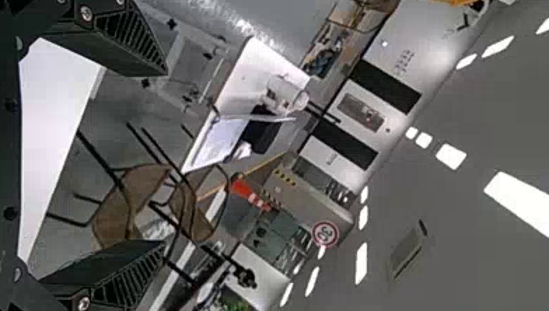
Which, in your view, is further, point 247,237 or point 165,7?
point 247,237

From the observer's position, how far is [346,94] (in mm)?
10081

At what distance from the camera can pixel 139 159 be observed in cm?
227.6

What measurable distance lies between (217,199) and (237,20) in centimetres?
398.7

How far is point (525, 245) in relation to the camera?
2.238 meters

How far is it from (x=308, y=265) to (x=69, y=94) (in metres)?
9.976

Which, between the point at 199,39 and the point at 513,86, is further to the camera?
the point at 513,86

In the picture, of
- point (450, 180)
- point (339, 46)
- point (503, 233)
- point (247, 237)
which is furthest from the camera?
point (247, 237)

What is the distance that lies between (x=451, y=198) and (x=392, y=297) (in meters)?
1.475

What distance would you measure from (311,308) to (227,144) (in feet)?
19.890

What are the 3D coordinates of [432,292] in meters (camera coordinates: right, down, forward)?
(1.554, 1.350, 2.944)

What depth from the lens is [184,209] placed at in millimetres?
1833

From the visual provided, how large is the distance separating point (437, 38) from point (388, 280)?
7.888 meters

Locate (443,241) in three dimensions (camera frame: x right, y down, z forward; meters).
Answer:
(1.904, 0.974, 3.376)

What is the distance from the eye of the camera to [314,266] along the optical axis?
8.926 m

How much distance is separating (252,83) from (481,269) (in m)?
2.543

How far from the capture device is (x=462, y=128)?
5232mm

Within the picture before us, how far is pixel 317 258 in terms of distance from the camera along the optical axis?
30.919 feet

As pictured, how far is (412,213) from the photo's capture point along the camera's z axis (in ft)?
15.798

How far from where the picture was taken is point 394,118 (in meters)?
9.735

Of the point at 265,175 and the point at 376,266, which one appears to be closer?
the point at 376,266

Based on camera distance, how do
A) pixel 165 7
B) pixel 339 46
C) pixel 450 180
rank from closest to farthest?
pixel 165 7, pixel 450 180, pixel 339 46

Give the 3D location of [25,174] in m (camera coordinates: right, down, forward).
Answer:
(-0.419, 0.032, 0.507)
